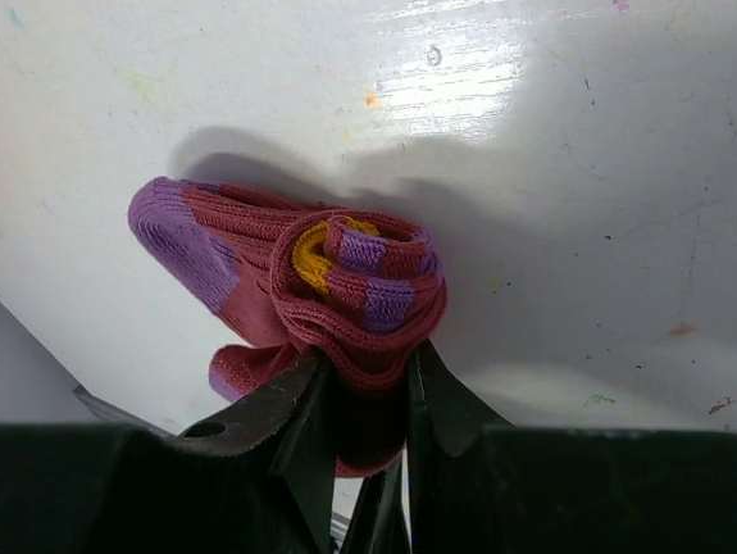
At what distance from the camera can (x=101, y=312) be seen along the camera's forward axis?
1.186ft

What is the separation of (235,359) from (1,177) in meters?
0.22

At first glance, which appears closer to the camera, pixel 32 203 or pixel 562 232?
pixel 562 232

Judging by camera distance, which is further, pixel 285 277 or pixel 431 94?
pixel 285 277

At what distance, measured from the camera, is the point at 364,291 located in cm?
12.3

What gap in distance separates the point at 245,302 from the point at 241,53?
0.08 meters

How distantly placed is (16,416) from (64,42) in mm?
567

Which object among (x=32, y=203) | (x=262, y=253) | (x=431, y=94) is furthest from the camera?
(x=32, y=203)

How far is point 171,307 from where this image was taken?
0.927 ft

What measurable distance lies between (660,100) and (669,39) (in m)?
0.01

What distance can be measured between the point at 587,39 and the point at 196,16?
9.9 cm

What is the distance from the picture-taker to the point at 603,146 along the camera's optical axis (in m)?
0.10

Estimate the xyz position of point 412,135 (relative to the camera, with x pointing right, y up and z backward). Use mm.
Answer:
(11, 34, -122)

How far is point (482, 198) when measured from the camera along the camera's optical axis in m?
0.12

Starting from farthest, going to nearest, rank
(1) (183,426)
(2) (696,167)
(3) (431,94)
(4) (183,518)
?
1. (1) (183,426)
2. (3) (431,94)
3. (2) (696,167)
4. (4) (183,518)

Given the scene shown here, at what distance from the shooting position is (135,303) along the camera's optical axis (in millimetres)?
311

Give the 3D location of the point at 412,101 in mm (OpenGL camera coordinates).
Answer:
(10, 40, -116)

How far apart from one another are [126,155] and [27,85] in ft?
0.16

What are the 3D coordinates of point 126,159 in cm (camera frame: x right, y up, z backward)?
(-9.5, 4.6, -20.2)

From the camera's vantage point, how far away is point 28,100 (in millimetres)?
213

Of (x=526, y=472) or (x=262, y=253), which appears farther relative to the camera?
(x=262, y=253)

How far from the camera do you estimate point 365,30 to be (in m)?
0.11

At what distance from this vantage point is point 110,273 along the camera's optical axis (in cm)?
29.8
